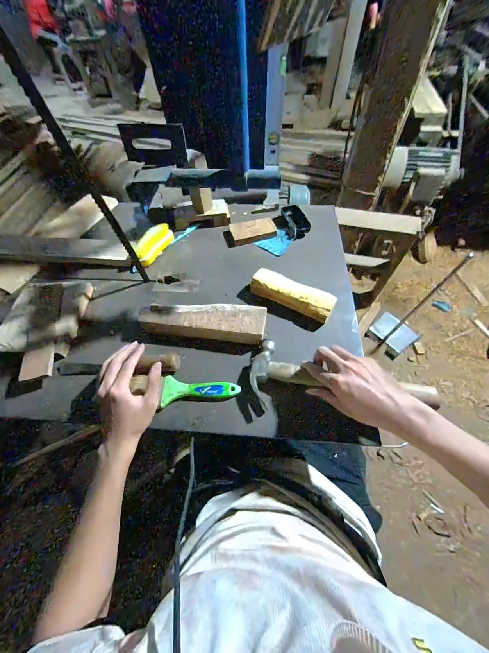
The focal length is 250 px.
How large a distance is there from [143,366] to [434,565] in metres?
1.225

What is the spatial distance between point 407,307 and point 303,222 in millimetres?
1112

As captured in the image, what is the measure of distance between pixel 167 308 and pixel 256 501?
1.241 ft

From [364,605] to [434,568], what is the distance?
1027mm

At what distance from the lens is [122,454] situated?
382 millimetres

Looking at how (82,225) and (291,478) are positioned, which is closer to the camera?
(291,478)

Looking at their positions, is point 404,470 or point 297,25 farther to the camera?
point 404,470

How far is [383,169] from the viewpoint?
3.395 feet

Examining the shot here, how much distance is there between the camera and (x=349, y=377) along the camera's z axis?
35.3 centimetres

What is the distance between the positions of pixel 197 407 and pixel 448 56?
76.20 inches

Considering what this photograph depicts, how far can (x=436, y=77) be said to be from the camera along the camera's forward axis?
1.304 metres

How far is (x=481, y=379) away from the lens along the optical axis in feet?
4.131

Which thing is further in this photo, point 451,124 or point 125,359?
point 451,124

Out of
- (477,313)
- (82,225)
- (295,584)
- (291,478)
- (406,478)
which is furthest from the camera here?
(477,313)

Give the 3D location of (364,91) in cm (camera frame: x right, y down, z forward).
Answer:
(43.8, -86.0, 92.9)

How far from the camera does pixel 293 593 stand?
0.834 feet

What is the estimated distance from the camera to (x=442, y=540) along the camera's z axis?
0.909 metres

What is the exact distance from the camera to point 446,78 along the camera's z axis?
1.265 m

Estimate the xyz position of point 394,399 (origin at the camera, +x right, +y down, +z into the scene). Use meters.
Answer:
(0.204, 0.099, 0.344)

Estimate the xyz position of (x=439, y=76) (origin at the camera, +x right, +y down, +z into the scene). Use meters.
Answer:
(0.992, -1.269, 1.289)

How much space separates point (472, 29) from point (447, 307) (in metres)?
1.287

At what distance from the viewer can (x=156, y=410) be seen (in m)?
0.419

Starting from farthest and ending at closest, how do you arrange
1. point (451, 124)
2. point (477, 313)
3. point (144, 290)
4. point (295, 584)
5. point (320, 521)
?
point (477, 313), point (451, 124), point (144, 290), point (320, 521), point (295, 584)
